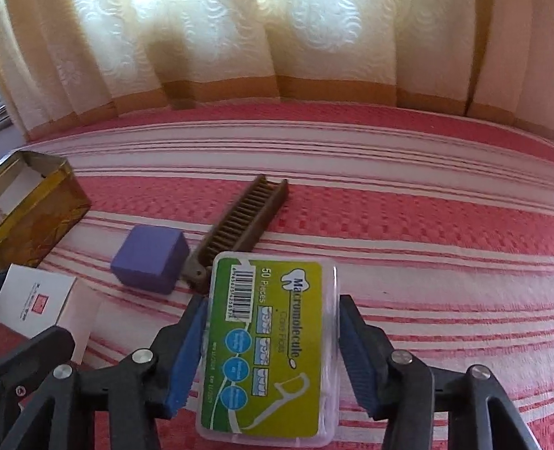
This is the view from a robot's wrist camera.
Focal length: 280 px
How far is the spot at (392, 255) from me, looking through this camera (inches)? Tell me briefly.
The spot at (392, 255) sits 6.6 inches from the camera.
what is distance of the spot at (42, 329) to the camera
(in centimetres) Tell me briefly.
In camera coordinates, the spot at (42, 329) has a depth of 9.4 centimetres.
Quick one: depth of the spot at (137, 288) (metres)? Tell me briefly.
From the lens, the spot at (137, 288) is about 0.159 metres away.
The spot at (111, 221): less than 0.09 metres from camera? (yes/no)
No
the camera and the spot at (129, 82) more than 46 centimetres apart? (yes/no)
No
